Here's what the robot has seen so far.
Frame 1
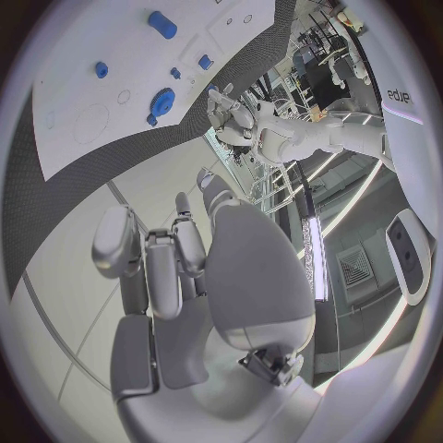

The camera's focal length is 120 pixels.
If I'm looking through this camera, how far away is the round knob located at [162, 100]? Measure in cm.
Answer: Approximately 20.2 cm.
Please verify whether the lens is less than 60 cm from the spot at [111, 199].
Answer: No.
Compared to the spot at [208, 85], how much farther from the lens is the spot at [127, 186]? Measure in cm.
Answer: Approximately 59.0 cm.
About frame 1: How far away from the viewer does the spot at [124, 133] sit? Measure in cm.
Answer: Approximately 20.2 cm.
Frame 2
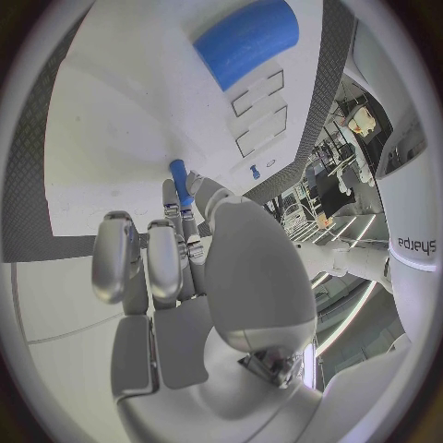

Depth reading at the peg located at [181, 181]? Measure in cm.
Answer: Approximately 12.0 cm.
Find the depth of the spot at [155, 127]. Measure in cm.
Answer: Approximately 8.8 cm.
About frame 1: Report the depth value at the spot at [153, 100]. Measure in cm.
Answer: Approximately 19.3 cm.
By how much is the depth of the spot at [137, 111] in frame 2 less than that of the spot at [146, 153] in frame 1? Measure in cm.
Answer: 29.8 cm.
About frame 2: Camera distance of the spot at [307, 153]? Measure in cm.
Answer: Approximately 29.9 cm.
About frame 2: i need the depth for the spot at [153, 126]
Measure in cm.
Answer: Approximately 8.6 cm.
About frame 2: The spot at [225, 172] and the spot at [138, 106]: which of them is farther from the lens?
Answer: The spot at [225, 172].
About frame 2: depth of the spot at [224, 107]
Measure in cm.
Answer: Approximately 10.1 cm.
